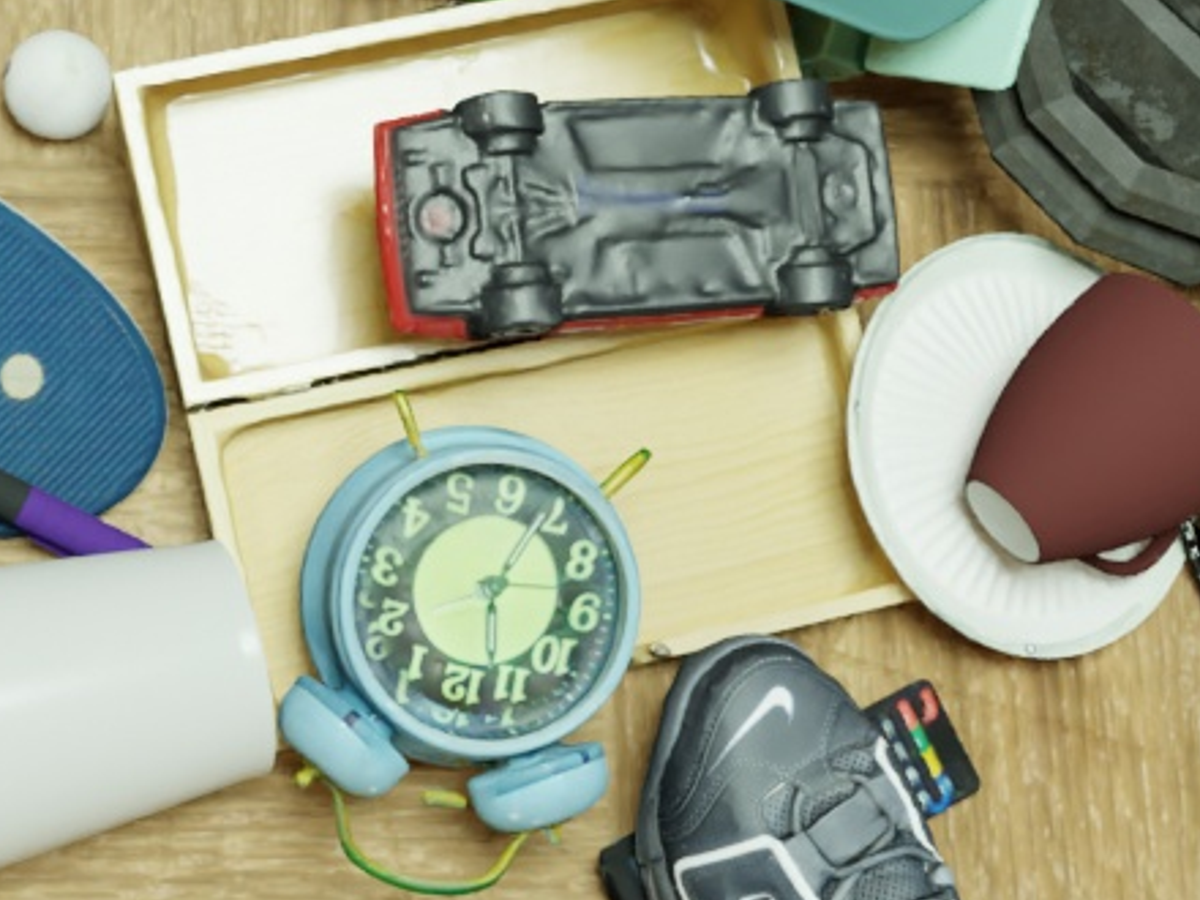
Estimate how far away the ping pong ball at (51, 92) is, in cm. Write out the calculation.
Edges: (57, 28), (57, 142)
True span: about 4.2 cm
Apparent span = 142 - 28 = 114 px
Focal length: about 2500 px
Distance = focal length * true span / apparent span = 2500 * 4.2 / 114 = 92.1 cm
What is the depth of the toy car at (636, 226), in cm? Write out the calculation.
Edges: (376, 226), (892, 183)
True span: about 17.9 cm
Apparent span = sqrt((892 - 376)^2 + (226 - 183)^2) = 518 px
Distance = focal length * true span / apparent span = 2500 * 17.9 / 518 = 86.4 cm
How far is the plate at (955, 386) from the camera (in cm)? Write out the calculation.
Edges: (946, 244), (1067, 659)
True span: about 15.8 cm
Apparent span = sqrt((1067 - 946)^2 + (659 - 244)^2) = 432 px
Distance = focal length * true span / apparent span = 2500 * 15.8 / 432 = 91.4 cm
